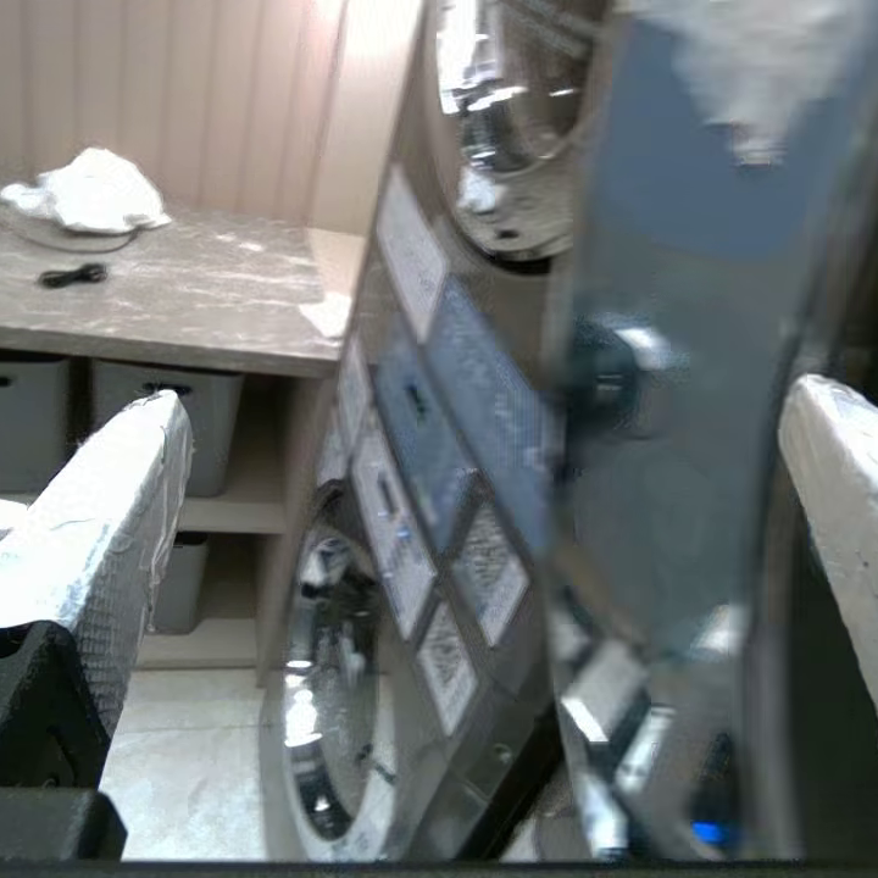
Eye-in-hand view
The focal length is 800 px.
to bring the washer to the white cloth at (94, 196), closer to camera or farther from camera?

farther

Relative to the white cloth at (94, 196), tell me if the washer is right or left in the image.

right

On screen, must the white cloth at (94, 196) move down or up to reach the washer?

down

